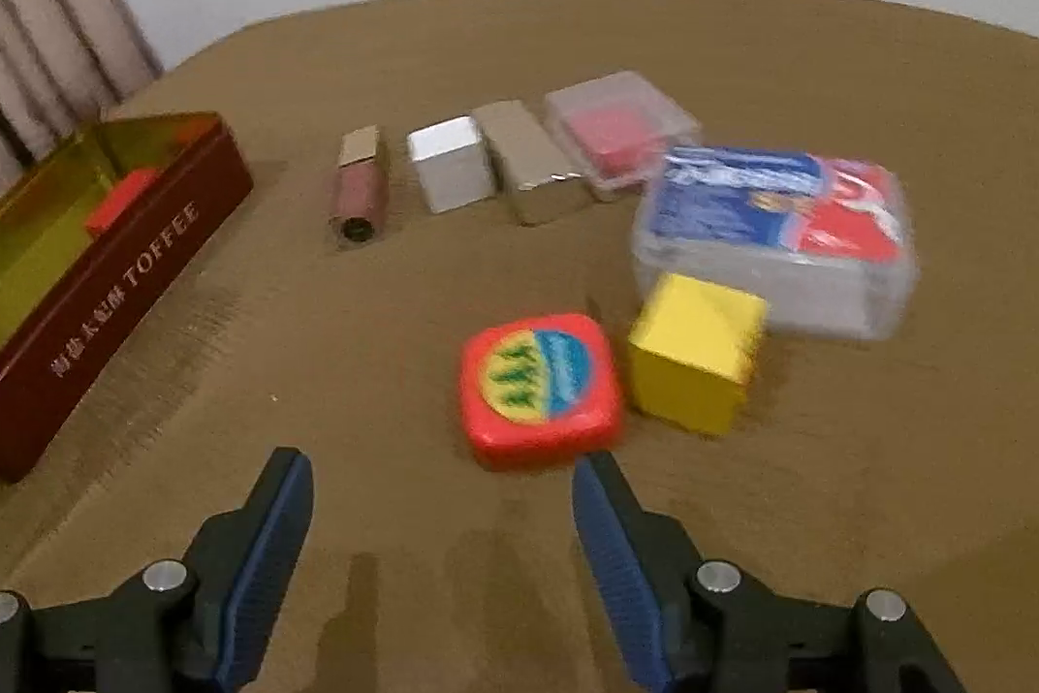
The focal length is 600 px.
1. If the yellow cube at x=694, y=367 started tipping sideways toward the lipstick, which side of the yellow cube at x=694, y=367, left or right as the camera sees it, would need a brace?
left
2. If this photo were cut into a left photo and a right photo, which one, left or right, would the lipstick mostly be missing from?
right
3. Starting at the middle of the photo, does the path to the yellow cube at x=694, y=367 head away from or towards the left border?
away from
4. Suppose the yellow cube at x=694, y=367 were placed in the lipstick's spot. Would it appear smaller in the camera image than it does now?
yes
